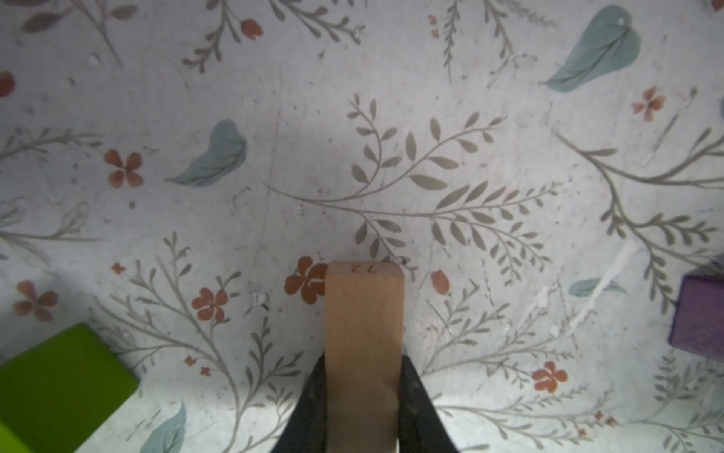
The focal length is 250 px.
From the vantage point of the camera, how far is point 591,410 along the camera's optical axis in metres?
0.109

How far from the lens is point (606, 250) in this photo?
0.097 m

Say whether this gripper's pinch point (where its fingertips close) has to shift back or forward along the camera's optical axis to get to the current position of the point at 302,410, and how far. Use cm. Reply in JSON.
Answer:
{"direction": "back", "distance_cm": 2.5}

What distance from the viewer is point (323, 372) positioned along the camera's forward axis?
0.083 m

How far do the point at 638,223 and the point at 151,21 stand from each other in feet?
0.583

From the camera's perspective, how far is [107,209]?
8.4cm

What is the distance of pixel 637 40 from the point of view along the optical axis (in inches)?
3.36

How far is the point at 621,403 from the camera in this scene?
0.360 ft

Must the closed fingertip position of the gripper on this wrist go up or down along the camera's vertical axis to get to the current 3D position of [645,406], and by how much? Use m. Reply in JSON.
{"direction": "down", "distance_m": 0.022}

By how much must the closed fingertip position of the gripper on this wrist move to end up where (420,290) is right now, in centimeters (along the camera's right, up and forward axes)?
(2.2, 2.9, 0.1)

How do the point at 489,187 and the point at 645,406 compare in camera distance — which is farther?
the point at 645,406

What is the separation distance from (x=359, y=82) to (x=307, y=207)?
0.042 metres

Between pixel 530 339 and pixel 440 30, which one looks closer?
pixel 440 30

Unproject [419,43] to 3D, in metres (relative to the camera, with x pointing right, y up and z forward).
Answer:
(0.018, 0.054, 0.081)

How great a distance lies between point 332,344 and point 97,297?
0.275ft

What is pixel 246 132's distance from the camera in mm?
83

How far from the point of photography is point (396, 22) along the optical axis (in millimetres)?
80

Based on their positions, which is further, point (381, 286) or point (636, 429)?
point (636, 429)

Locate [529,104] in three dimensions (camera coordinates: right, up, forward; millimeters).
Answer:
(57, 39, 87)

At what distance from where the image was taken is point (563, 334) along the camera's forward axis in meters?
0.102

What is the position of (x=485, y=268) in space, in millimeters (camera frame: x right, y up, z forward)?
(46, -15, 95)

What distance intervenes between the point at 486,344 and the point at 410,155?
0.075 metres

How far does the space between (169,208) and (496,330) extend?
0.414 feet

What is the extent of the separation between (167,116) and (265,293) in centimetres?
6.2

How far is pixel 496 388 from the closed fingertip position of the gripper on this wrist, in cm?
5.8
